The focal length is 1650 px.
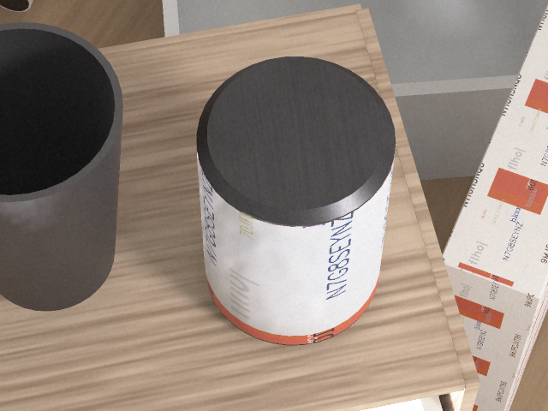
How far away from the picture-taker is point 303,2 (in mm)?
1358

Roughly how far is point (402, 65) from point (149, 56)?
59.2cm

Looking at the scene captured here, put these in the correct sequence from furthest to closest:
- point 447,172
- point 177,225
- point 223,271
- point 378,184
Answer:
point 447,172
point 177,225
point 223,271
point 378,184

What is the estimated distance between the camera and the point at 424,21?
1349 millimetres

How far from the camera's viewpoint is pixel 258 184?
59.9 centimetres

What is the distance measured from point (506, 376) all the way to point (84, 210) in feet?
1.36

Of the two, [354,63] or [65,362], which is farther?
[354,63]

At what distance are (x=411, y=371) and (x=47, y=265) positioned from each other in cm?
15.6

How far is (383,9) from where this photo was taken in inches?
53.36

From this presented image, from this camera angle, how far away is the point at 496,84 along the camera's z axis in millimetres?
1178

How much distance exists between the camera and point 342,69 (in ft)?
2.05

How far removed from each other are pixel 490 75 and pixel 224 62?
0.60 meters

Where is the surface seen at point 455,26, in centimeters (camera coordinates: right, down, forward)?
(14.8, -14.6, 134.7)

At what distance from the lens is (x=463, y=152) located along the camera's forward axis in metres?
1.25

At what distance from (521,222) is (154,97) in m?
0.25

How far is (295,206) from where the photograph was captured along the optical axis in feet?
1.95

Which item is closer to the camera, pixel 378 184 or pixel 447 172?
pixel 378 184

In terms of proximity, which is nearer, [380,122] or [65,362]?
[380,122]

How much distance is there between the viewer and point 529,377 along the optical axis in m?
1.20

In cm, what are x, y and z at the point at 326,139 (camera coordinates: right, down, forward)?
(1.9, -2.4, 60.8)

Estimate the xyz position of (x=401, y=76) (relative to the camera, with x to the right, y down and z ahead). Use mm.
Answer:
(102, -103, 1322)

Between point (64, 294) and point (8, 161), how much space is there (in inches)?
2.39

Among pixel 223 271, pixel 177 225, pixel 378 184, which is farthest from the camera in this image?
pixel 177 225
